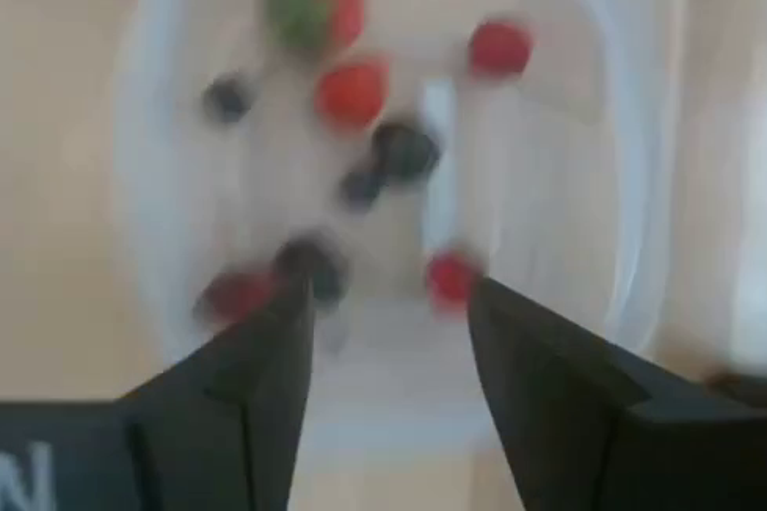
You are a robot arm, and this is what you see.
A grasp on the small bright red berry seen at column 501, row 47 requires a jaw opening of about 2.3 cm.
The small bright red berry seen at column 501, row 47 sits 18.9 cm from the camera.
